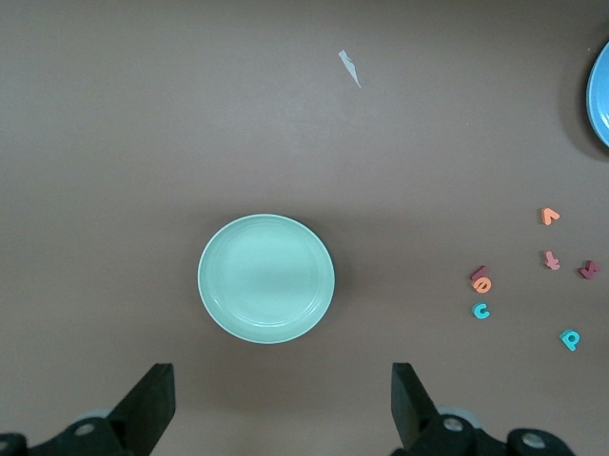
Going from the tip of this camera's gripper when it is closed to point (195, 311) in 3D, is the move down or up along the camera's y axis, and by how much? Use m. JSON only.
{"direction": "down", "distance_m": 0.059}

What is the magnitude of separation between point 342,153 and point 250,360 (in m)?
0.350

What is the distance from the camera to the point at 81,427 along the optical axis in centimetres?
10.2

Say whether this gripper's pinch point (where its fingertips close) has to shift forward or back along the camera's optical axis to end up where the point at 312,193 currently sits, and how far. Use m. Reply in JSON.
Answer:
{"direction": "forward", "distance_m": 0.369}

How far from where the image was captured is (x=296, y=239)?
0.538 m

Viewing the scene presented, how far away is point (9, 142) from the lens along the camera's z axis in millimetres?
512

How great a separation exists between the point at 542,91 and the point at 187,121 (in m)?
0.496

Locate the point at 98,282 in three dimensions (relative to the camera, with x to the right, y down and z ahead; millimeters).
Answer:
(-316, 76, 554)

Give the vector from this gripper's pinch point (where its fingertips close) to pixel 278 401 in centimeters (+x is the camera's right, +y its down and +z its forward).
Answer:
(-3.7, 21.4, 43.4)

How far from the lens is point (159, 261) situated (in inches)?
21.64

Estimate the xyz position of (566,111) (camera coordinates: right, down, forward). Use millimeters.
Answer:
(365, -171, 515)

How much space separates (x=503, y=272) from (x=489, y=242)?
2.11 inches

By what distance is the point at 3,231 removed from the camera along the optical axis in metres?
0.537

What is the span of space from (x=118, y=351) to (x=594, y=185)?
76.4 cm

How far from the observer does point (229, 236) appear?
533 millimetres

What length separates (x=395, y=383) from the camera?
0.508 feet

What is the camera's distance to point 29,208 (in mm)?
531

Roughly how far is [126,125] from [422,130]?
415mm

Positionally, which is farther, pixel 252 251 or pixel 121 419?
pixel 252 251

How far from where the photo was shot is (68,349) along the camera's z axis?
575 mm

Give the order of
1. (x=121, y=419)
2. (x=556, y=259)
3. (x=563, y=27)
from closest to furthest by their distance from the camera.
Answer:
(x=121, y=419)
(x=563, y=27)
(x=556, y=259)

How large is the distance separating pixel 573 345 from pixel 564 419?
0.137 meters

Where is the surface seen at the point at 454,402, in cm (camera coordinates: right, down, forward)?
(24.2, 28.1, 60.3)

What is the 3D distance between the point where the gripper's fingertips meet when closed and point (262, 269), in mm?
389

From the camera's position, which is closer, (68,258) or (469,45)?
(469,45)

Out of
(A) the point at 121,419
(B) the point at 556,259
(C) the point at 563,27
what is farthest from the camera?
(B) the point at 556,259

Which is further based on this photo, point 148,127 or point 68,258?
point 68,258
